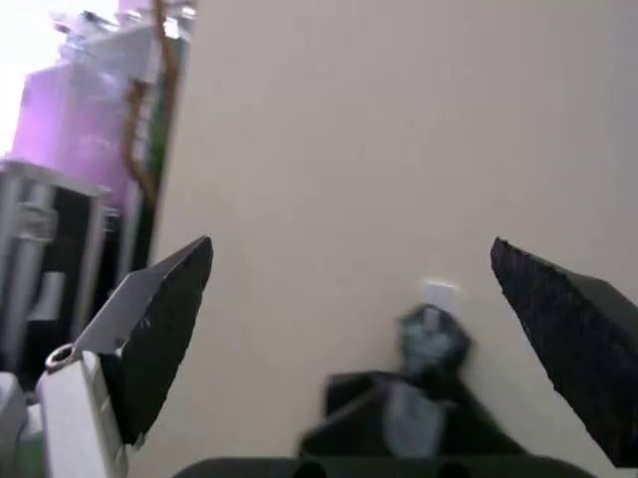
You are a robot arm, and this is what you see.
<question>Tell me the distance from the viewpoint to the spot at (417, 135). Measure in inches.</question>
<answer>Around 18 in.</answer>
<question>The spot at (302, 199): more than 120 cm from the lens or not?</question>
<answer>nope</answer>
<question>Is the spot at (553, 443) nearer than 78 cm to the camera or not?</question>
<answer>yep</answer>
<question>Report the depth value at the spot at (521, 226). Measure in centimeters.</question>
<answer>Around 37 cm.</answer>
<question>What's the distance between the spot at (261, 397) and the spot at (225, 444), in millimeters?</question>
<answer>Looks like 93 mm.</answer>
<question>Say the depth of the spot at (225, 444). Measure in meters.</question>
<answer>Maybe 0.53 m.</answer>
